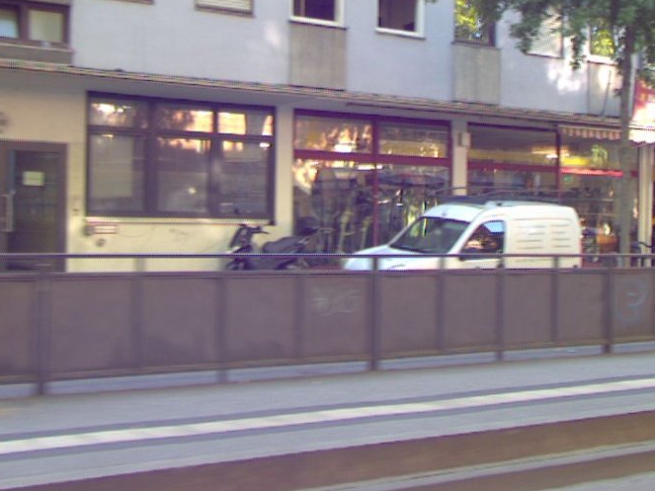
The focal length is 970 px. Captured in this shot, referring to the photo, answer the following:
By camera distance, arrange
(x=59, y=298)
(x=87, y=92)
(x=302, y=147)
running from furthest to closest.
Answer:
1. (x=302, y=147)
2. (x=87, y=92)
3. (x=59, y=298)

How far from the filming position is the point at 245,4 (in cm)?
1787

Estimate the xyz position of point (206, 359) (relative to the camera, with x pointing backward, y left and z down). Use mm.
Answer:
(-7447, 929, 834)

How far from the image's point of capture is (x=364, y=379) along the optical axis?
24.0 feet

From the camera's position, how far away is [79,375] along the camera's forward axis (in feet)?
24.0

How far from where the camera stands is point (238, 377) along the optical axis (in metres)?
7.33

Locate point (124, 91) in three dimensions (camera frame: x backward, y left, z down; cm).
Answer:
(-1668, 354, -257)

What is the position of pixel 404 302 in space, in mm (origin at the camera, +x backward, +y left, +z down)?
(-8500, -659, 477)

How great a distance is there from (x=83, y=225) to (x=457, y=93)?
862cm

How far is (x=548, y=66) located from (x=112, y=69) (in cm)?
1100

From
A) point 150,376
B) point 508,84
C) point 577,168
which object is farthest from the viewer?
point 577,168

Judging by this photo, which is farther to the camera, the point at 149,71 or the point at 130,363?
the point at 149,71

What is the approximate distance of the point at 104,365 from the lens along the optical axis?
6950 mm

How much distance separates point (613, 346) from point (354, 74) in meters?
10.5

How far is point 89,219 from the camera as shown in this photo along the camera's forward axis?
1630 cm

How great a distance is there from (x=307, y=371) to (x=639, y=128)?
1583cm

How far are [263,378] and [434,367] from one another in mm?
1531

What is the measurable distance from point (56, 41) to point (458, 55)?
8.62 metres

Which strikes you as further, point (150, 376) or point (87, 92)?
point (87, 92)

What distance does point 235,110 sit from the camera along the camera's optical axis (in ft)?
59.4

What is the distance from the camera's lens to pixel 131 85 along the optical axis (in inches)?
649

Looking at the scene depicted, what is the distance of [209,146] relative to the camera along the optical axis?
17.6 m

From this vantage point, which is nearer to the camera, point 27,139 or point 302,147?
point 27,139
